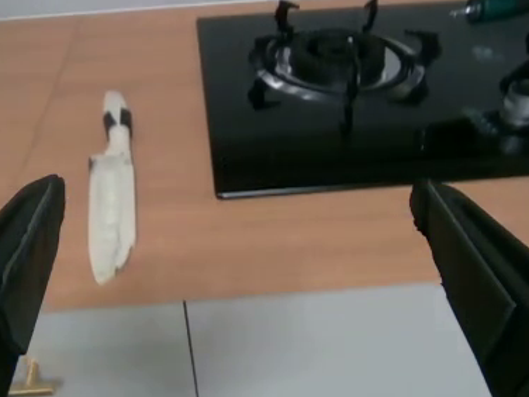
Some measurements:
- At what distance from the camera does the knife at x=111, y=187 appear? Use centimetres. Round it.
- 43 centimetres
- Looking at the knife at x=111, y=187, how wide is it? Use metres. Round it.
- 0.04 metres
